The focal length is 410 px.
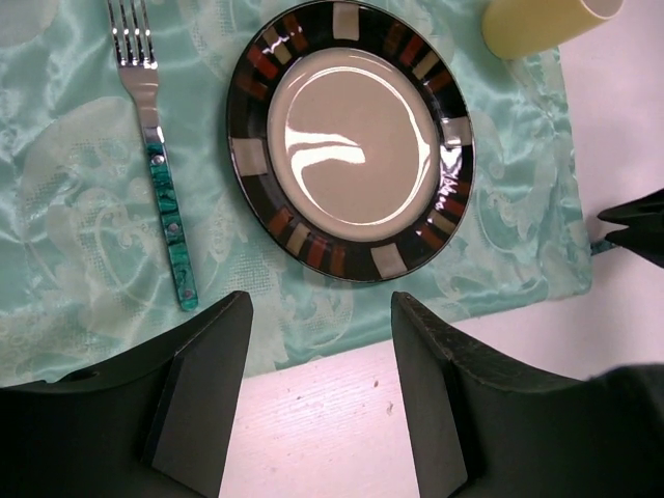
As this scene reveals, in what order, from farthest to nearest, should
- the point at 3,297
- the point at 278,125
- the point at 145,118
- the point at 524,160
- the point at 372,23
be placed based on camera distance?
the point at 524,160 → the point at 372,23 → the point at 278,125 → the point at 145,118 → the point at 3,297

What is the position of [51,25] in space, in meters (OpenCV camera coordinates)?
(-0.175, -0.142, 0.249)

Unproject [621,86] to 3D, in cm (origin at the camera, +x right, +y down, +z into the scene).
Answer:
(36.8, -21.6, 51.5)

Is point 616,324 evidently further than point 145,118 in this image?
Yes

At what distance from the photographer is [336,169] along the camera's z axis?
1.074 feet

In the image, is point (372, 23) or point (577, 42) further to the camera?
point (577, 42)

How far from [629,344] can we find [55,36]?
2.143ft

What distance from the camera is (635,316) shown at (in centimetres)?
51.5

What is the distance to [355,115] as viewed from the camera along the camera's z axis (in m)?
0.335

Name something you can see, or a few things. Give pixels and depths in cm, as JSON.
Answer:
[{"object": "fork", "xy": [156, 156], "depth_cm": 27.2}]

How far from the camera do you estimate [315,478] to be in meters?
0.325

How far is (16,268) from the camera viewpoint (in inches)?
9.46

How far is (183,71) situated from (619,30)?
55.0cm

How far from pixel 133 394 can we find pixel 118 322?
0.228 metres

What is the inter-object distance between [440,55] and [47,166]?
1.035 feet

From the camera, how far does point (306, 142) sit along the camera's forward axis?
1.038 ft

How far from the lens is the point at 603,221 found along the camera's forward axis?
0.490 m

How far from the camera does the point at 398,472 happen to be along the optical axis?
1.179 feet
